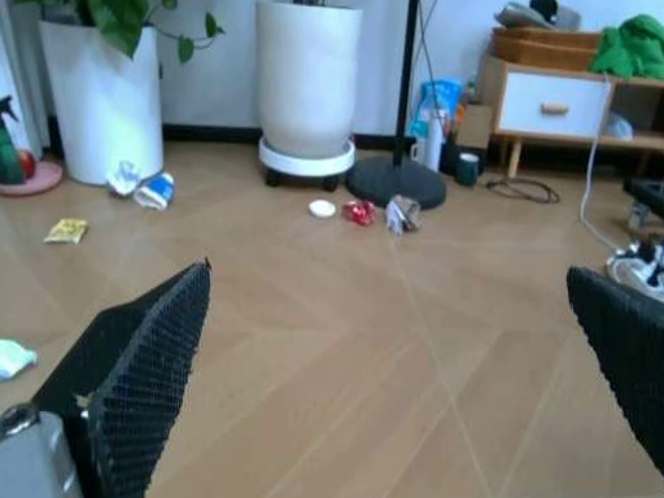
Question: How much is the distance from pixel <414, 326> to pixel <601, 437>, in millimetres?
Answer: 433

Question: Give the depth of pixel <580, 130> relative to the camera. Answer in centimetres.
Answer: 184.7

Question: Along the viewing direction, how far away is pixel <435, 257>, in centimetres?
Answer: 132.1

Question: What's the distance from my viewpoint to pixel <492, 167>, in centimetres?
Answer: 204.1

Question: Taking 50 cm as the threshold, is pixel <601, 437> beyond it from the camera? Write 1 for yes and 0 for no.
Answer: 1

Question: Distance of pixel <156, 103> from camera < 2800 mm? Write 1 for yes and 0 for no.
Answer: 1

